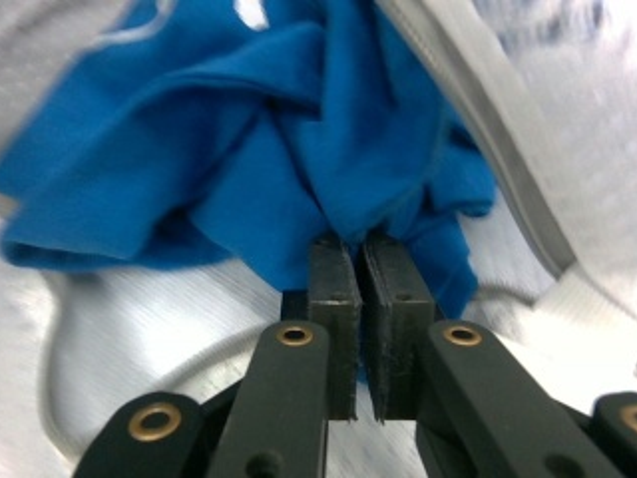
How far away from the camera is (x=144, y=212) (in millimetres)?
102

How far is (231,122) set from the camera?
11.4cm

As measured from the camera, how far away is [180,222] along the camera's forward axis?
115mm

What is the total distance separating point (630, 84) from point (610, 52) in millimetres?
19

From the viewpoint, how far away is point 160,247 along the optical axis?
0.361 feet

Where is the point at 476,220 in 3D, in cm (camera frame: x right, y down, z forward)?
(4.5, -0.5, 12.4)

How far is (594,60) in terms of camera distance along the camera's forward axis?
0.565 ft

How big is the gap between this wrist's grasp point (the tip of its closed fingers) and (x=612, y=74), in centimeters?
14.0

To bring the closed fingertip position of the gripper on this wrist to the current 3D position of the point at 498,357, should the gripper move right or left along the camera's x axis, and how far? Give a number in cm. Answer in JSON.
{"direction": "right", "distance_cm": 2.0}

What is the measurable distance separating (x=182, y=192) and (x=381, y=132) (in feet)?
0.170

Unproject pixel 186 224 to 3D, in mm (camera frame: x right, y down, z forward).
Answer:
(-35, -4, 115)

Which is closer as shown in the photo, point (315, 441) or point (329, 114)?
point (315, 441)

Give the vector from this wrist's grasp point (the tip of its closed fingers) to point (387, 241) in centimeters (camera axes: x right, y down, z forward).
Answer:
(0.8, -0.8, -1.4)

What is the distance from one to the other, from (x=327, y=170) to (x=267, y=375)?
0.053 m

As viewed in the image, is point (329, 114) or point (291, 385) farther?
point (329, 114)

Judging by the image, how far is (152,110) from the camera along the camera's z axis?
3.92 inches

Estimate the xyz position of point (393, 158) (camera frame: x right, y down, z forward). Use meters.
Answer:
(0.017, -0.019, 0.100)

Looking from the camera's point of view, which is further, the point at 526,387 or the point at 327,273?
the point at 327,273

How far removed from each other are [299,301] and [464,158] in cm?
6.3

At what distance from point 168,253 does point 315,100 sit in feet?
0.177

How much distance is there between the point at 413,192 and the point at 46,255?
3.52 inches

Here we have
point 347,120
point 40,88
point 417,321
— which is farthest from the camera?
point 40,88

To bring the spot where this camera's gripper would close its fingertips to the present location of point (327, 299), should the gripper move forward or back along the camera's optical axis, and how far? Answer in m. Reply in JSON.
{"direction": "back", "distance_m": 0.035}

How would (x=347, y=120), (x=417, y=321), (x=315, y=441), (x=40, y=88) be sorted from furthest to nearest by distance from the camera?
(x=40, y=88) > (x=347, y=120) > (x=417, y=321) > (x=315, y=441)

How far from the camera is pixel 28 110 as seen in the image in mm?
153

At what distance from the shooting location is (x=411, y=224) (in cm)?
11.0

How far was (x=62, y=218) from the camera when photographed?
0.095 meters
